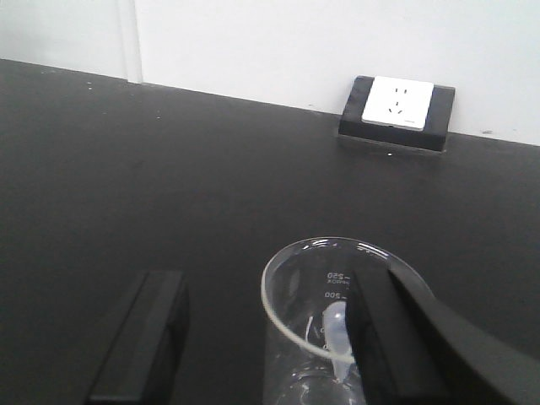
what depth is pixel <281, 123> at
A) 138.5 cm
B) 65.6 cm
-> B
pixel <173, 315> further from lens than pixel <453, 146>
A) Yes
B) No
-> B
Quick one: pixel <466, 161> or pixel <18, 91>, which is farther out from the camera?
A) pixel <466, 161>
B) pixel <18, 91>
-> B
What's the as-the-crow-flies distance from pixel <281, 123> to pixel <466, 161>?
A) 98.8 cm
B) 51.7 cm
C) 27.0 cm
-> C
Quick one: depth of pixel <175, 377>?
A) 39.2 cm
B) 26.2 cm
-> B
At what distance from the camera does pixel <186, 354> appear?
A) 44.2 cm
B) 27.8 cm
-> B
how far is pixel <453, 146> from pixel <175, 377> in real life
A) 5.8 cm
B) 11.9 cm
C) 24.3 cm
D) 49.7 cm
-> D
